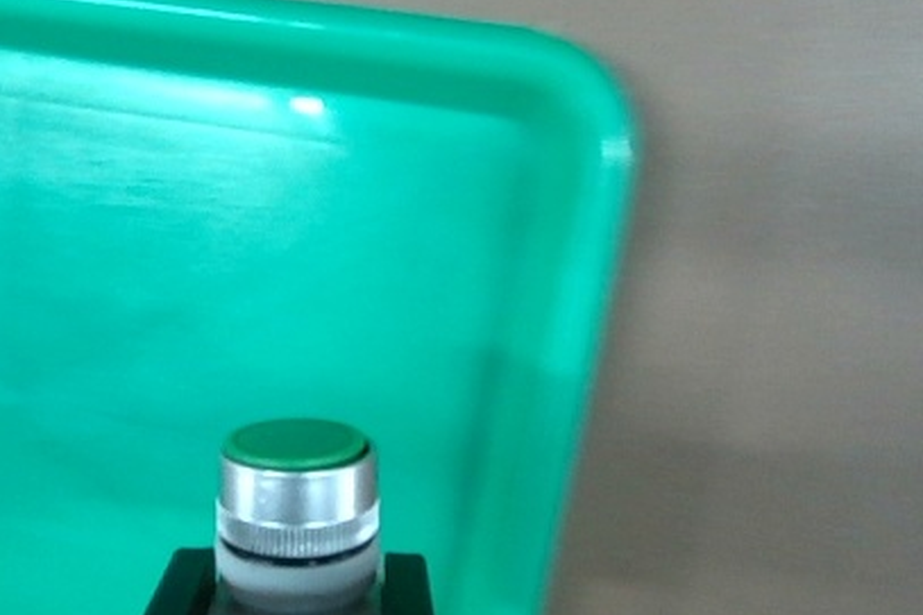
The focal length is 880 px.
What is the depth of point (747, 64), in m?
0.222
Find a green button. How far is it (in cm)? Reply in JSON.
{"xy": [277, 443], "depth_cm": 14.8}
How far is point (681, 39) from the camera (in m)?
0.223
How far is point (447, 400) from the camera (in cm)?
25.3
